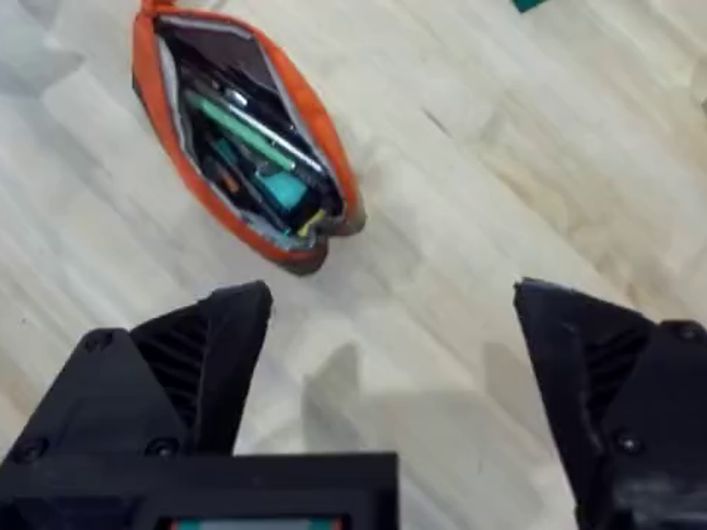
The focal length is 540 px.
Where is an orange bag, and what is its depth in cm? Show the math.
Location: (201, 50)
Opposite edges: (179, 173), (303, 78)
Span in pixels = sqrt((303 - 179)^2 + (173 - 78)^2) = 156 px
True span: about 11.4 cm
Distance = focal length * true span / span in pixels = 540 * 11.4 / 156 = 39.5 cm
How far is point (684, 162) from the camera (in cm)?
46.8
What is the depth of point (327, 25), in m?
0.481
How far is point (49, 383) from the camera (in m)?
0.419
